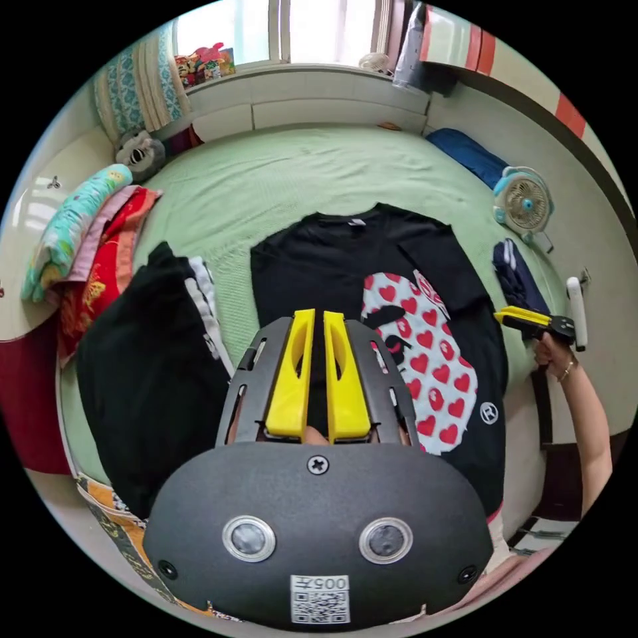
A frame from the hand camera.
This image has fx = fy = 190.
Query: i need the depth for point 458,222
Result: Point 458,222 is at a depth of 0.470 metres.
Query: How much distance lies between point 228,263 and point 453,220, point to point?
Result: A straight line from point 228,263 to point 453,220 would be 0.682 metres long.
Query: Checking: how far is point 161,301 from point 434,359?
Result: The segment joining point 161,301 and point 434,359 has a length of 0.463 metres.
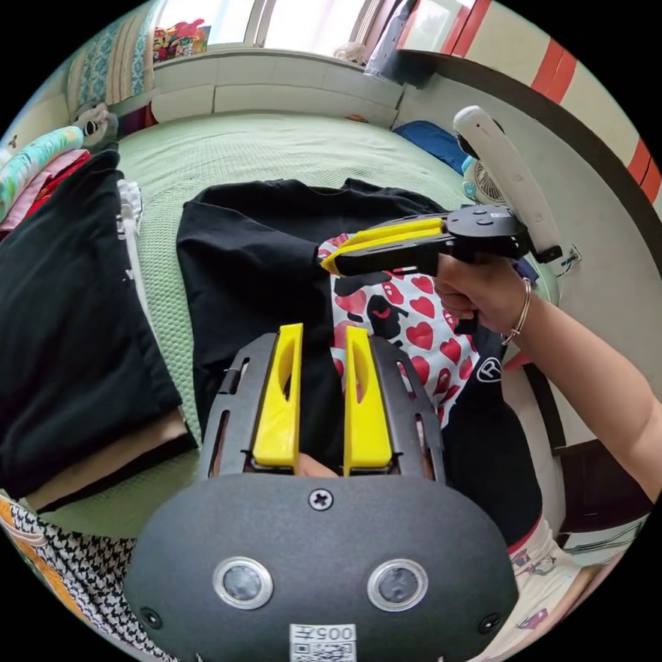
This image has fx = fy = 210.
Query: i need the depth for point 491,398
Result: Point 491,398 is at a depth of 0.231 metres.
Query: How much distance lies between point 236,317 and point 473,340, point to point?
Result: A straight line from point 236,317 to point 473,340 would be 0.338 metres long.
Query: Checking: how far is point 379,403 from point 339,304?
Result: The segment joining point 379,403 and point 339,304 has a length of 0.195 metres.
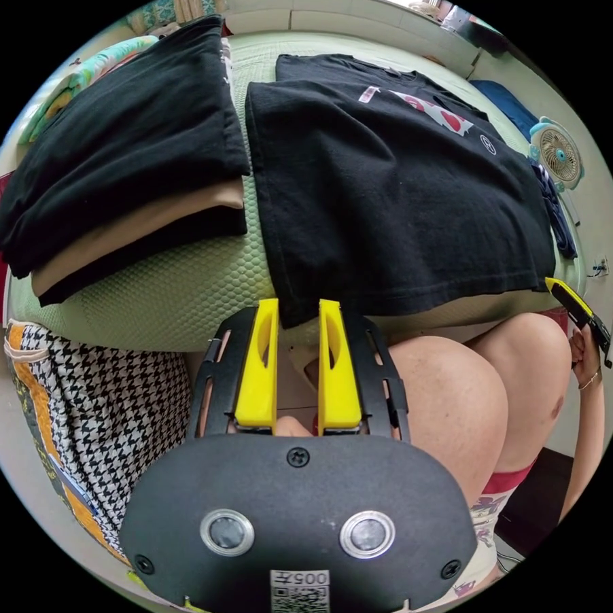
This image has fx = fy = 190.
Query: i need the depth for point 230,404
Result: Point 230,404 is at a depth of 0.064 metres.
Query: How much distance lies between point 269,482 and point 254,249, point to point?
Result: A straight line from point 269,482 to point 254,249 would be 0.167 metres long.
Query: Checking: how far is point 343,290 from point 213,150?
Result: The segment joining point 343,290 and point 213,150 has a length of 0.157 metres.
